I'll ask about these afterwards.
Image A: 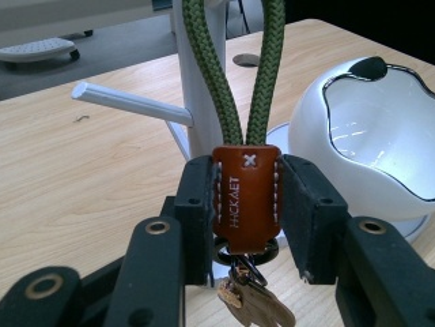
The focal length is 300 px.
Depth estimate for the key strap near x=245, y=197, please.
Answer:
Around 9 cm
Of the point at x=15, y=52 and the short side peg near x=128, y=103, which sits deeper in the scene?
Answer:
The point at x=15, y=52
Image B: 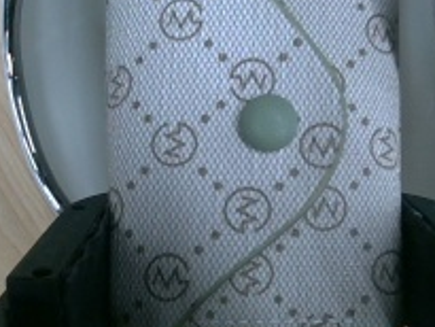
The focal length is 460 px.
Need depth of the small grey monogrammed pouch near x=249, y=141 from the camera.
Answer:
Around 8 cm
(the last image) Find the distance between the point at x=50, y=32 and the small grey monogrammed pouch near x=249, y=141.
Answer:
Around 6 cm
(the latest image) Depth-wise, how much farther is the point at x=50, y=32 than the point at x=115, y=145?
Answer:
Around 3 cm
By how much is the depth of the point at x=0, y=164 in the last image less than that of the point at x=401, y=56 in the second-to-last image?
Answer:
32 cm
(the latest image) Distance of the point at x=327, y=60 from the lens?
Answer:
Around 8 cm
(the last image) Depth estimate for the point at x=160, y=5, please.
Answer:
Around 9 cm
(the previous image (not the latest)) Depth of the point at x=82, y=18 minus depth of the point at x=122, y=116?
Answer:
Around 87 cm
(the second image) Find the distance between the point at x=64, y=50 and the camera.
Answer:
Around 12 cm
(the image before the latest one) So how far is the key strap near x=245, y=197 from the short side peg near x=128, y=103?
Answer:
Around 6 cm
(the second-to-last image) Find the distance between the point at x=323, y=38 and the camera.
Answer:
Around 55 cm
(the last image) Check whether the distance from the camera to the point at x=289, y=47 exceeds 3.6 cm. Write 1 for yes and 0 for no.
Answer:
1
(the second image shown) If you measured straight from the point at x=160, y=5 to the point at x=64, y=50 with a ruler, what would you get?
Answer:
Around 4 cm
